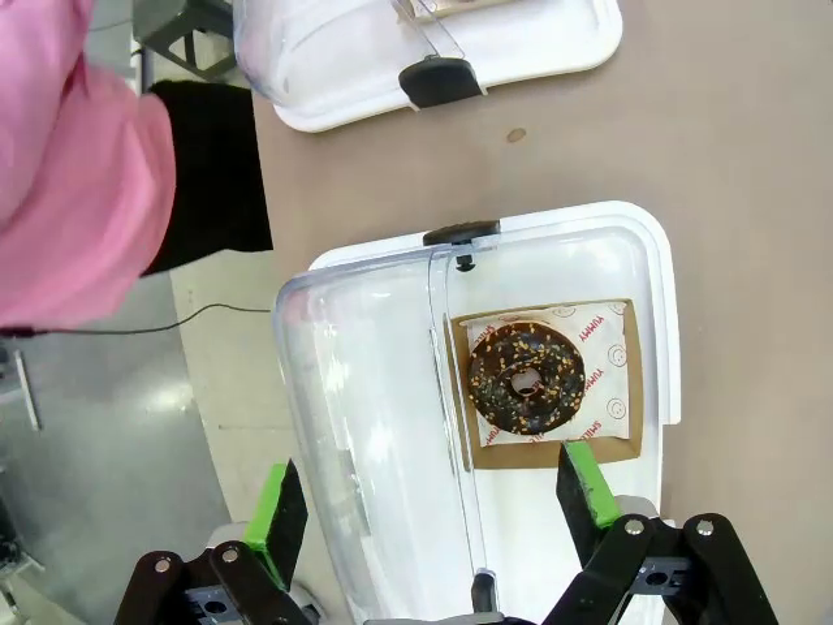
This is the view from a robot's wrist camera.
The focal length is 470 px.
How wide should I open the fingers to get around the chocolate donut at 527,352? 9.0 centimetres
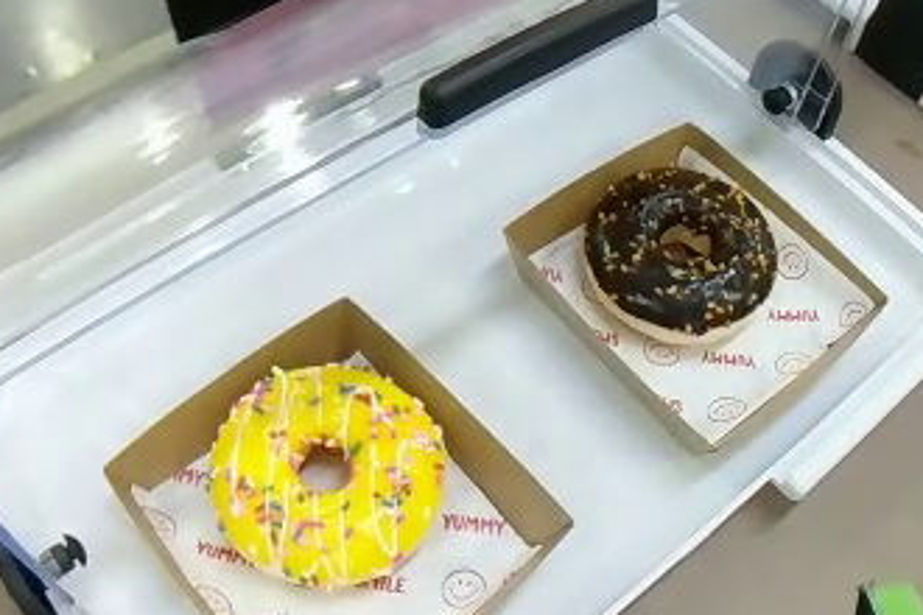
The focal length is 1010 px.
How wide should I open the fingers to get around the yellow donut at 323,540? 9.2 centimetres
